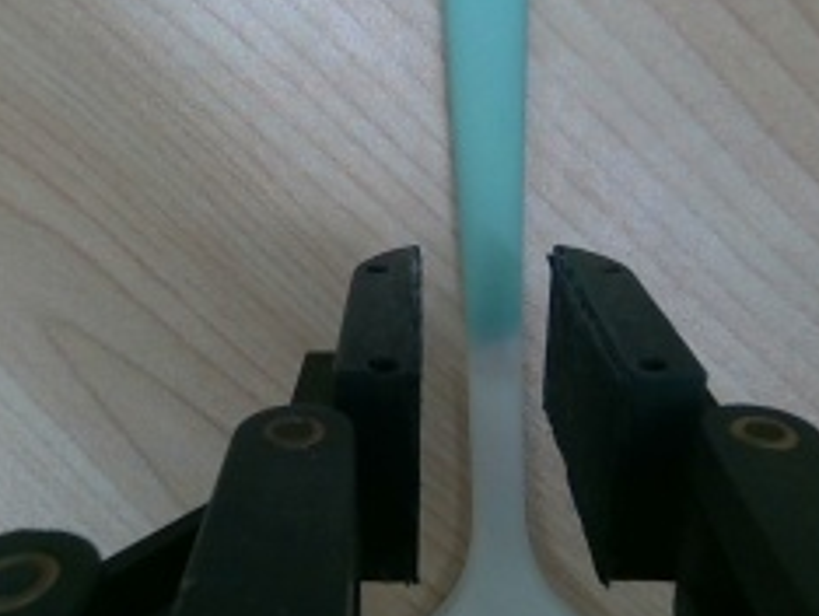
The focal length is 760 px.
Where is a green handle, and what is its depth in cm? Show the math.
Pixel: (481, 148)
Endpoints: (449, 91), (523, 91)
Apparent size = 523 - 449 = 74 px
Actual size ≈ 1.2 cm
Depth = focal length × actual size / apparent size = 760 × 1.2 / 74 = 12.3 cm
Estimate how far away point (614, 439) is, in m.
0.076
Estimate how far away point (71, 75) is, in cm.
12.5
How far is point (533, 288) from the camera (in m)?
0.133
